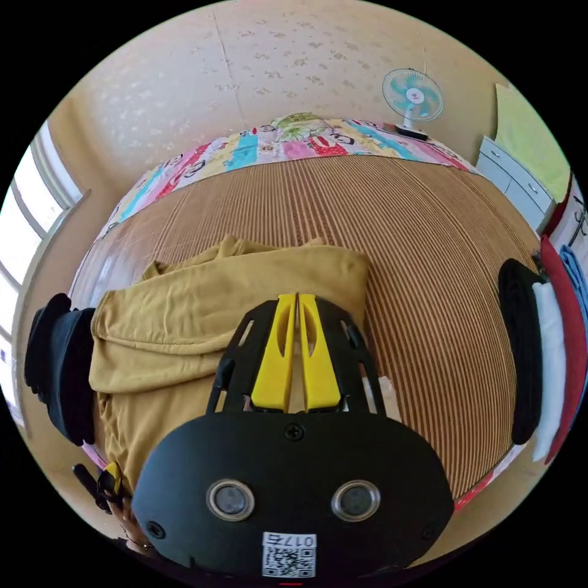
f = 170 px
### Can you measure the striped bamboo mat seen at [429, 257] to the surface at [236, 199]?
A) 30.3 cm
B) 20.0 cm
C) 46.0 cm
C) 46.0 cm

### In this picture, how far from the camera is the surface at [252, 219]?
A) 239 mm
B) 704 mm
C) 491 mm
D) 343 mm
D) 343 mm

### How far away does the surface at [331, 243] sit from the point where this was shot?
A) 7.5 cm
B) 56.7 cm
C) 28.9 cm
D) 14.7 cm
C) 28.9 cm

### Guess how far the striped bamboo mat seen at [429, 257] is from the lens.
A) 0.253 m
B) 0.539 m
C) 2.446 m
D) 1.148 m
A) 0.253 m

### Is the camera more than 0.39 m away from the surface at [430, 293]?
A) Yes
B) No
B) No

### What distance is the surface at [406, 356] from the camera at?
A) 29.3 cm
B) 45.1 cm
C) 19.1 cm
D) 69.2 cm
C) 19.1 cm

